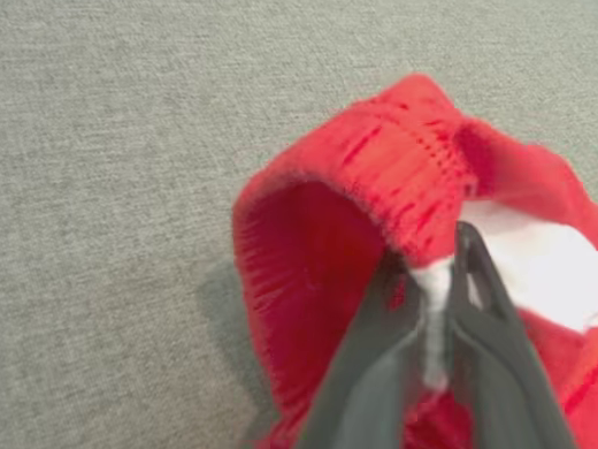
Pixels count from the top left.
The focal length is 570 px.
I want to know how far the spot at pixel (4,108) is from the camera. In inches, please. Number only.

6.5

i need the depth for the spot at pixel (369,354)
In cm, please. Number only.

7.3

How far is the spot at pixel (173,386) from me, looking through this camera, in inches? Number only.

5.4

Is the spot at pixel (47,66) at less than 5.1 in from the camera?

No.

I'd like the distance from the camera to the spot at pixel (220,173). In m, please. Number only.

0.173

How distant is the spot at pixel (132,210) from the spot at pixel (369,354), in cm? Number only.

10.2

